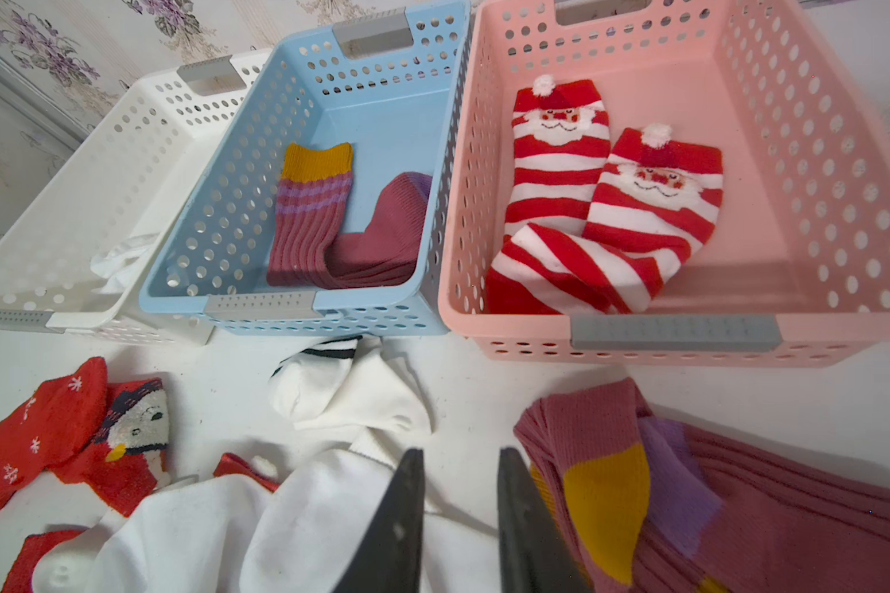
Should the hand be moved left or right to match up with the blue basket @ (376, 100)?
Answer: It's left for the blue basket @ (376, 100).
my fingertips and the pink basket @ (823, 270), less than 5in apart? Write 1 for yes and 0 for no.
Answer: 0
Measured only along the gripper's pointing direction, how far away from the fingertips is the blue basket @ (376, 100)?
Answer: 16.2in along the approach axis.
I want to point straight at the blue basket @ (376, 100). In my camera view, up or down?
Answer: That's a move up.
